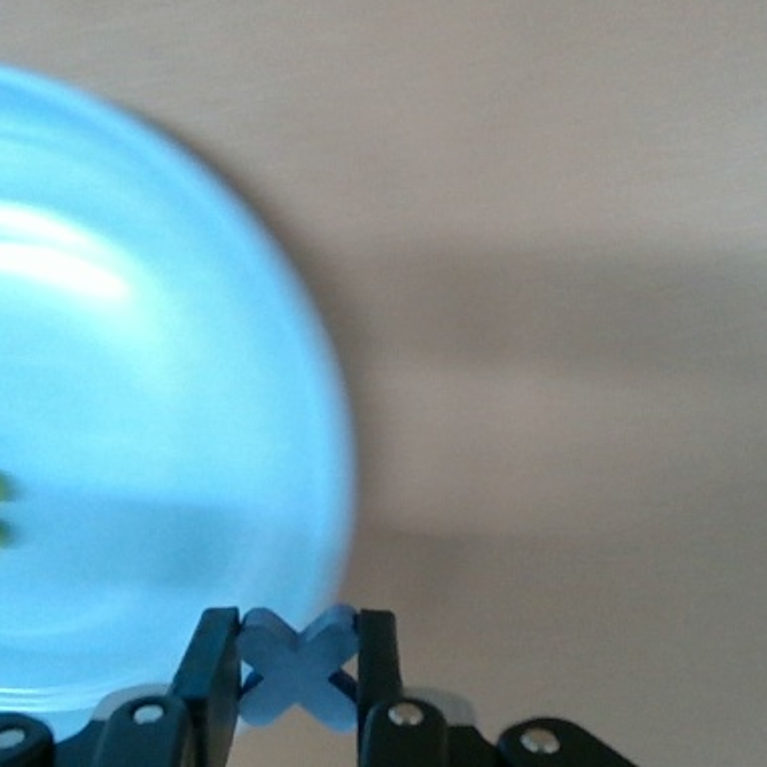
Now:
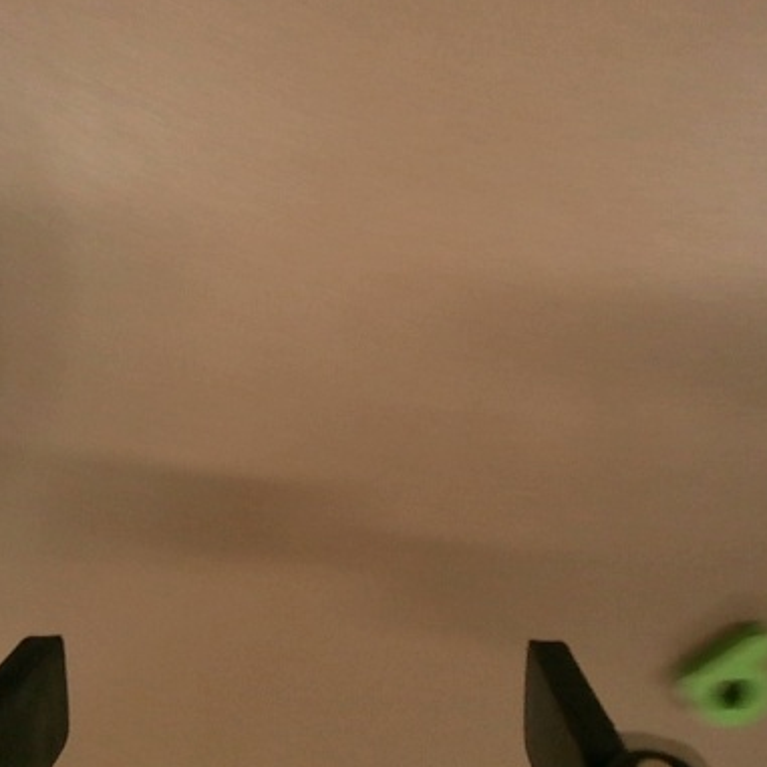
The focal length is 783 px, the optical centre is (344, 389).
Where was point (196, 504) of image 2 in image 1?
[639, 670]
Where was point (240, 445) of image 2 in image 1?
[695, 607]
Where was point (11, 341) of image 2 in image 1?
[443, 507]
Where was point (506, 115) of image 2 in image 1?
out of view
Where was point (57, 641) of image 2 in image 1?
on the gripper
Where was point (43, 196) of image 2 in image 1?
[494, 351]
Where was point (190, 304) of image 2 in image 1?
[652, 462]
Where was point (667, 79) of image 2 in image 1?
out of view
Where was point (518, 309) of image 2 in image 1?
out of view
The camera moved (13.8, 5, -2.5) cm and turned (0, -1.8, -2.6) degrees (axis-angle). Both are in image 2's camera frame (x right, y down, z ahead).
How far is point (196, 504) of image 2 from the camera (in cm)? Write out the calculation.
Match in image 1: (639, 670)
Lens distortion: small
With the camera's turn undone = (639, 670) rotated by (0, 1.8, 2.6) degrees = (654, 687)
Shift in x = 654 - 196 = 458 px
Pixels from centre = 654 - 344 = 310 px
Depth = (focal length * move right - pixels from centre * move ahead) / shift = (783 * 13.8 - 310 * (-2.5)) / 458 = (10805.4 - (-775)) / 458 = 11580.4 / 458 = 25.3 cm
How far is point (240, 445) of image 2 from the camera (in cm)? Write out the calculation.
Match in image 1: (695, 607)
Lens distortion: small
With the camera's turn undone = (695, 607) rotated by (0, 1.8, 2.6) degrees = (714, 627)
Shift in x = 714 - 240 = 474 px
Pixels from centre = 714 - 344 = 370 px
Depth = (focal length * move right - pixels from centre * move ahead) / shift = (783 * 13.8 - 370 * (-2.5)) / 474 = (10805.4 - (-925)) / 474 = 11730.4 / 474 = 24.7 cm
